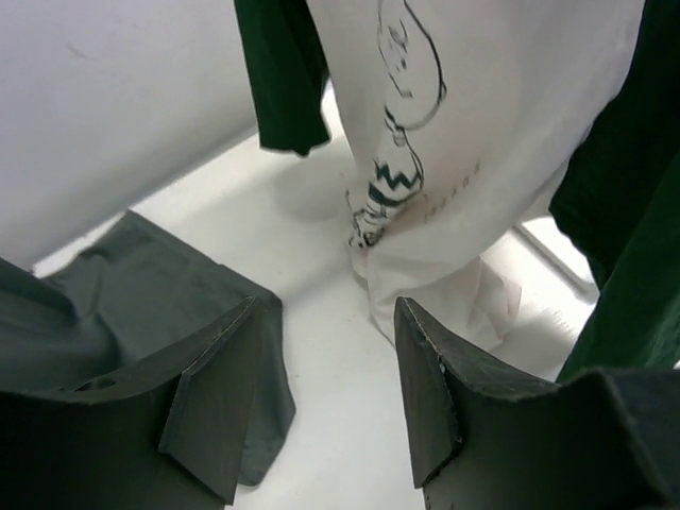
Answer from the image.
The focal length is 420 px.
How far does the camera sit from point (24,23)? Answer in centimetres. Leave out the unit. 46.6
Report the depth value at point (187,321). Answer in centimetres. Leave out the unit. 52.4
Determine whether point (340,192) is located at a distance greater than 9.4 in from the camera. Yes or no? yes
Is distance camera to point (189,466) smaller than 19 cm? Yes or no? yes
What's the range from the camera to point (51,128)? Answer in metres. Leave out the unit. 0.555
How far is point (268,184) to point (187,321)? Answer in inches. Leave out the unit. 8.7
